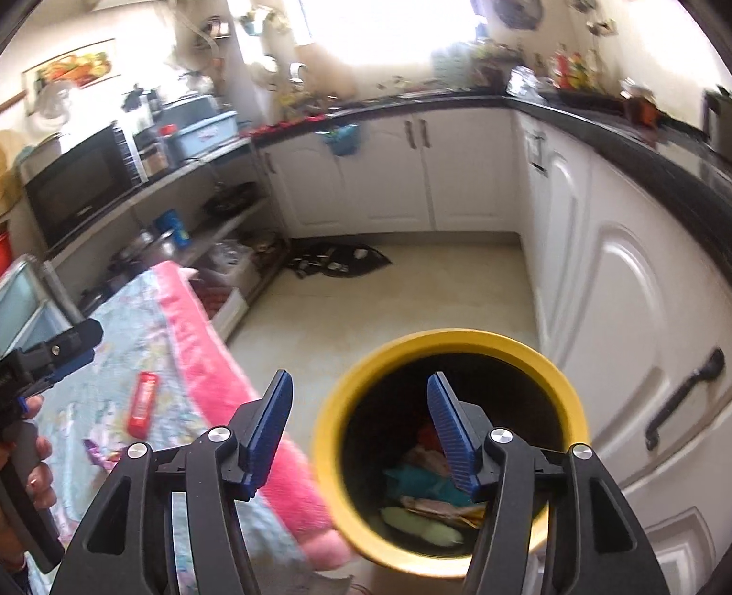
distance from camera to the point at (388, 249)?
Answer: 60.6in.
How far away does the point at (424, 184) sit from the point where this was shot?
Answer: 49.1in.
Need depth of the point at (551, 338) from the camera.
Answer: 24.5in.
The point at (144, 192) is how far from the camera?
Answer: 31.8in.
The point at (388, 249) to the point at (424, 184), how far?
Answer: 16.5in.
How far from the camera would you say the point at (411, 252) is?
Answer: 58.0in.
